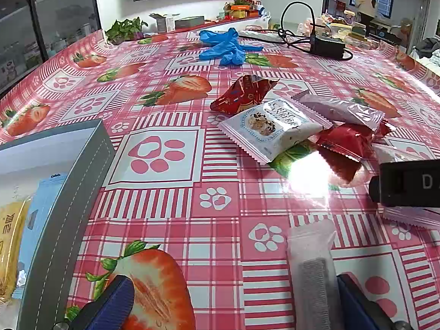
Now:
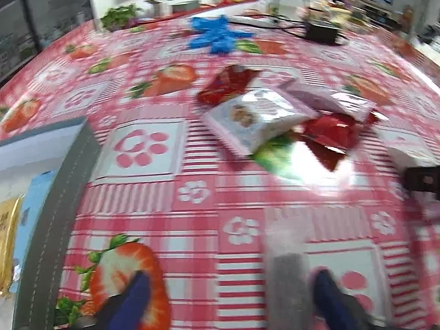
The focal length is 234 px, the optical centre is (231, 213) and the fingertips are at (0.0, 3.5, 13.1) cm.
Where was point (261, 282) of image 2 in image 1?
[288, 289]
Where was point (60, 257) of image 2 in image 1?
[70, 263]
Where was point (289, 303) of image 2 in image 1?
[318, 308]
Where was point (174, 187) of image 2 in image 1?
[194, 194]
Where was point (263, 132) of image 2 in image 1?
[282, 141]
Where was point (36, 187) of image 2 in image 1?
[44, 190]
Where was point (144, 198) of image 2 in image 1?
[162, 204]
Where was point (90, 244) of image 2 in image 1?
[104, 251]
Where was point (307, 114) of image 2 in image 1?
[322, 125]
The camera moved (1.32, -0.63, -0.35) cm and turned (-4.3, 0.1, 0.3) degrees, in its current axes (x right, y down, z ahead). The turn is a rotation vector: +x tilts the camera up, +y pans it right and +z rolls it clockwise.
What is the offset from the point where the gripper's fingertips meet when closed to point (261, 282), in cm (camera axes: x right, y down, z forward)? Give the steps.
In image 1: (288, 289)
Lens distortion: small
Without the rotation = (288, 289) rotated by (4.3, -0.1, -0.3) degrees = (287, 270)
Parallax in x = 287 - 261 = 26 px
Pixels from centre = 287 - 231 = 56 px
Depth = (focal length × move right - pixels from centre × move ahead) / parallax = (234 × 1.32 - 56 × (-0.35)) / 26 = (308.88 - (-19.6)) / 26 = 328.48 / 26 = 12.6 cm
Right of the camera ≈ 1.7 cm
Down from the camera ≈ 3.9 cm
From the fingertips = (right, down, depth) - fingertips = (1.7, 3.9, 12.6) - (0.0, 3.5, 13.1) = (1.7, 0.4, -0.5) cm
Is that point where the fingertips would close? yes
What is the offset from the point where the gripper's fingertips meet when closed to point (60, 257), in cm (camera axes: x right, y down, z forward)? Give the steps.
In image 1: (70, 263)
Lens distortion: too large to triangulate
Estimated depth ≈ 11.7 cm
Right of the camera ≈ -10.9 cm
Down from the camera ≈ 2.8 cm
From the fingertips = (right, down, depth) - fingertips = (-10.9, 2.8, 11.7) - (0.0, 3.5, 13.1) = (-10.9, -0.7, -1.4) cm
Is that point where the fingertips would close? no
